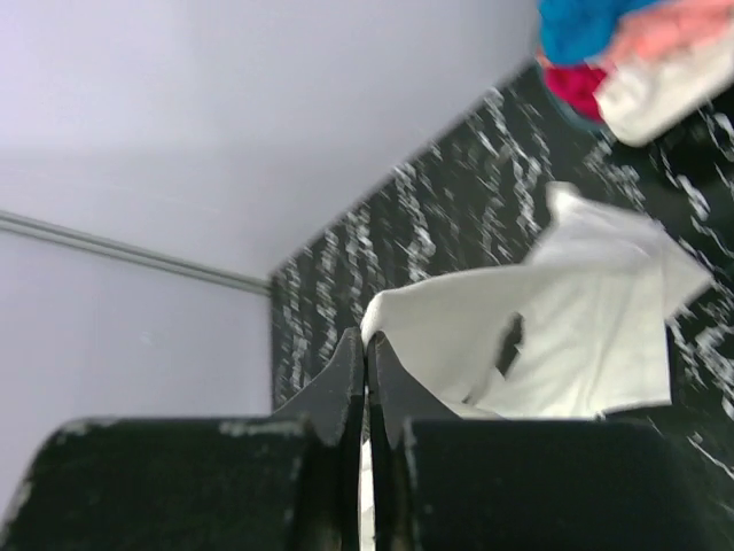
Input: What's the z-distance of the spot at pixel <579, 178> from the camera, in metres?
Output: 0.595 metres
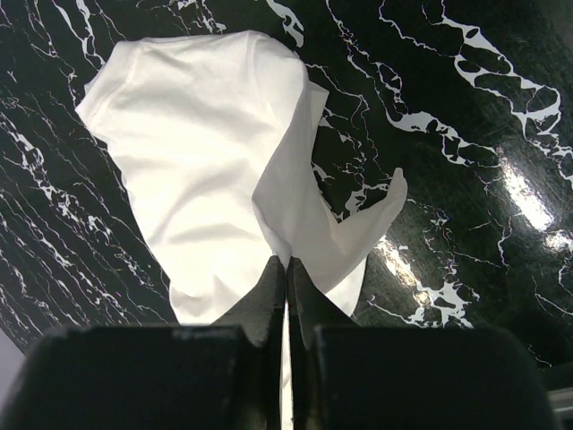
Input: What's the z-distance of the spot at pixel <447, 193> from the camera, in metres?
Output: 0.269 metres
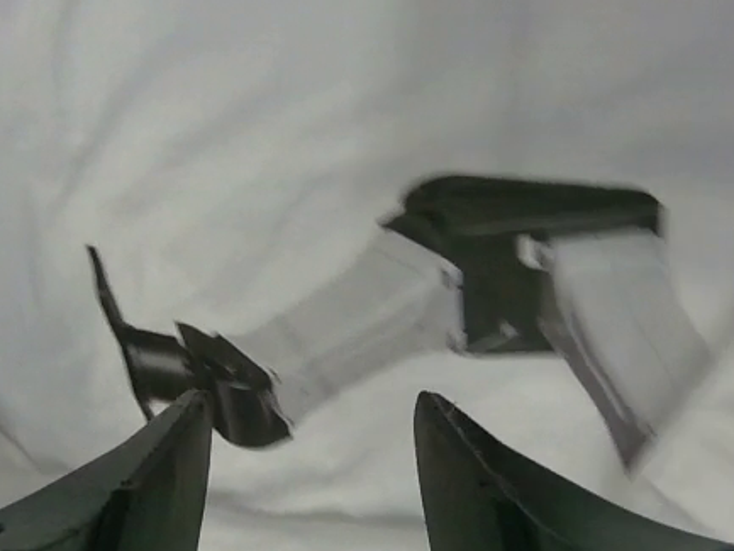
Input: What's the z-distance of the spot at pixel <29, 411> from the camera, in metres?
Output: 0.386 metres
